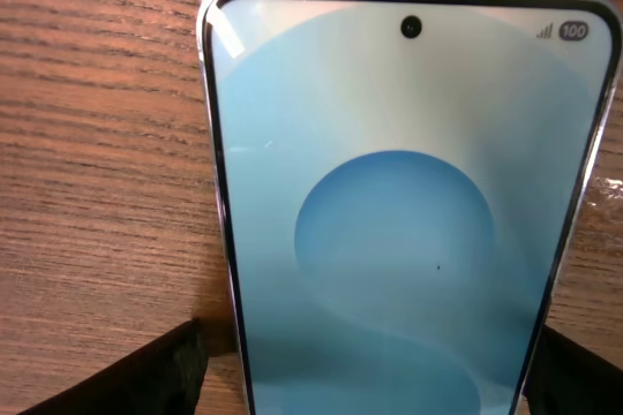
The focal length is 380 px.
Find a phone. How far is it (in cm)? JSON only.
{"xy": [407, 113], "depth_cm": 6.5}
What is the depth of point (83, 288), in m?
0.09
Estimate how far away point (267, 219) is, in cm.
7.3
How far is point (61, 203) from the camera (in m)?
0.08
